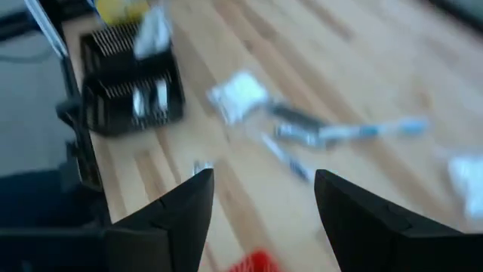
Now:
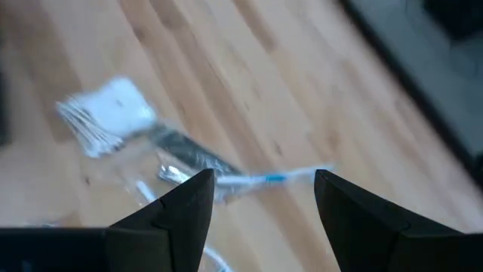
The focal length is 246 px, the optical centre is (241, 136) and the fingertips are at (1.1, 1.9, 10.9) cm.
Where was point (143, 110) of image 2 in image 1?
[257, 91]
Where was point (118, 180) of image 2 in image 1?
[249, 137]
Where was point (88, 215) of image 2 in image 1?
[231, 159]
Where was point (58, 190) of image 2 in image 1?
[212, 144]
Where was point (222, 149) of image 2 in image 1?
[319, 113]
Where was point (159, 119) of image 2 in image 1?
[269, 95]
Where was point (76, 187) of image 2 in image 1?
[221, 142]
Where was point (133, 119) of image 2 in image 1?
[253, 97]
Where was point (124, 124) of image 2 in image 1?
[248, 99]
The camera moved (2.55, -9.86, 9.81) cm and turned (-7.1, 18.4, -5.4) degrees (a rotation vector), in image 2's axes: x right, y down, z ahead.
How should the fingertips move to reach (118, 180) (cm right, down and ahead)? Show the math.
In image 1: (249, 137)
Lens distortion: small
With the camera's turn undone = (249, 137) rotated by (7.1, -18.4, 5.4) degrees = (169, 102)
Parallax in y = 102 - 180 = -78 px
Pixels from centre = 102 - 136 = -34 px
Depth = (focal length · move down - pixels from centre · move ahead) / parallax = (246 · (-9.86) - (-34) · 9.81) / (-78) = (-2425.56 - (-333.54)) / (-78) = -2092.02 / (-78) = 26.8 cm
Right of the camera = (x - centre x) · depth / focal length = (118 - 241) · 26.8 / 246 = -13.4 cm
Down from the camera = (y - centre y) · depth / focal length = (180 - 136) · 26.8 / 246 = 4.8 cm
Offset = (right, down, depth) - fingertips = (-13.4, 4.8, 26.8) - (1.1, 1.9, 10.9) = (-14.5, 2.9, 15.9) cm
Would closing now pinch that exact spot? no
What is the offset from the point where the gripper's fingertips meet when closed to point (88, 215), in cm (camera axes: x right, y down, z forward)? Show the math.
In image 1: (231, 159)
Lens distortion: small
With the camera's turn undone = (231, 159) rotated by (7.1, -18.4, 5.4) degrees = (147, 124)
Parallax in y = 124 - 215 = -91 px
Pixels from centre = 124 - 136 = -12 px
Depth = (focal length · move down - pixels from centre · move ahead) / parallax = (246 · (-9.86) - (-12) · 9.81) / (-91) = (-2425.56 - (-117.72)) / (-91) = -2307.84 / (-91) = 25.4 cm
Right of the camera = (x - centre x) · depth / focal length = (88 - 241) · 25.4 / 246 = -15.8 cm
Down from the camera = (y - centre y) · depth / focal length = (215 - 136) · 25.4 / 246 = 8.2 cm
Offset = (right, down, depth) - fingertips = (-15.8, 8.2, 25.4) - (1.1, 1.9, 10.9) = (-16.9, 6.3, 14.5) cm
Would closing now pinch that exact spot? no
